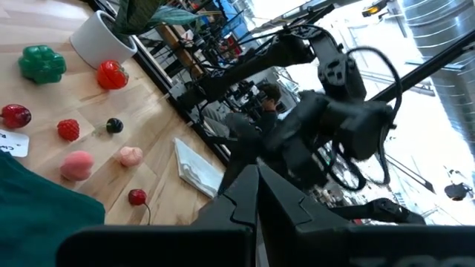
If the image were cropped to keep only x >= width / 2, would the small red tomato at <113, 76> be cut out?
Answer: yes
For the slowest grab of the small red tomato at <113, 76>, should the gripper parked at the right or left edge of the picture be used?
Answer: right
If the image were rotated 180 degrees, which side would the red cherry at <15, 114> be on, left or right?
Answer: right
